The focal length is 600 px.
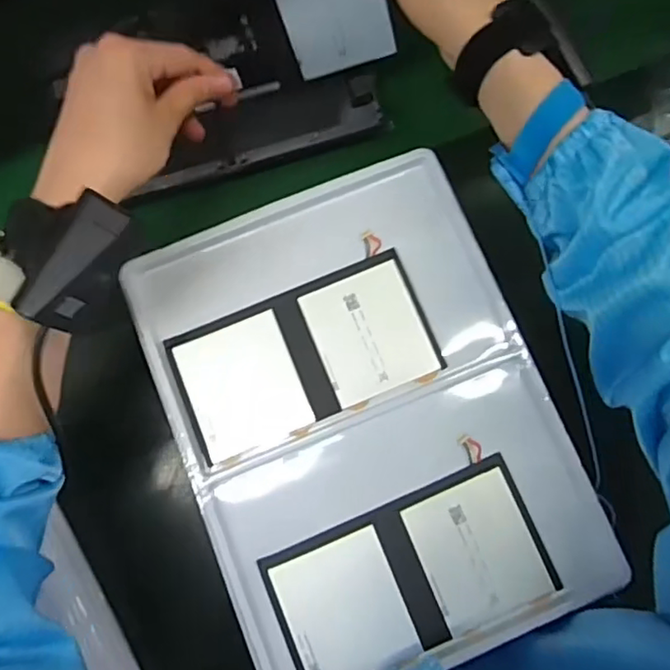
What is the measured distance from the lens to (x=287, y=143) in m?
0.48

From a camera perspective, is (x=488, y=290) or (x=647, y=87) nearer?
(x=488, y=290)

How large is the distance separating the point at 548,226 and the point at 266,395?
0.885 ft

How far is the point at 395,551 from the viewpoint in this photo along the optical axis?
39.5cm

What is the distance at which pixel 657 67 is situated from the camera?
479 mm

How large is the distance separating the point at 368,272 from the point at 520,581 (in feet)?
0.74

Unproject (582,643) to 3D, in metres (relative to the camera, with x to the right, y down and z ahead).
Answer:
(0.138, 0.172, 0.345)

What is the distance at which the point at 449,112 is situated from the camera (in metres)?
0.47

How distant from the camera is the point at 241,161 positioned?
0.47 metres

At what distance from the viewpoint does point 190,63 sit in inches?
14.59

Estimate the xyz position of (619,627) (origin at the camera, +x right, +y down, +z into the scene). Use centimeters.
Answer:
(15.4, 15.8, 33.4)

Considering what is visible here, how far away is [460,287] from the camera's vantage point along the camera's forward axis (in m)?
0.42

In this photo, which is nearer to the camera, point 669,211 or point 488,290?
point 669,211

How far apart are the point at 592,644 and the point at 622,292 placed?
0.19 metres

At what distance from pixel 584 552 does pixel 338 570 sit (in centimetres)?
17.7

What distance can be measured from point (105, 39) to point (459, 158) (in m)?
0.27

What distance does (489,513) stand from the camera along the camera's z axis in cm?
39.8

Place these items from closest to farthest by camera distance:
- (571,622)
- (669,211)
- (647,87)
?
(669,211), (571,622), (647,87)

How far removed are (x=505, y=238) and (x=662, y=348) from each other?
161mm

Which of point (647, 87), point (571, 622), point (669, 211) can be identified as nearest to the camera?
point (669, 211)

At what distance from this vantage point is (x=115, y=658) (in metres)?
0.42

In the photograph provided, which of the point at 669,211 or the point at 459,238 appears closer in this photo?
the point at 669,211

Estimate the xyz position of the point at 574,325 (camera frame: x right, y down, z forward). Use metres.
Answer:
(0.156, -0.007, 0.392)
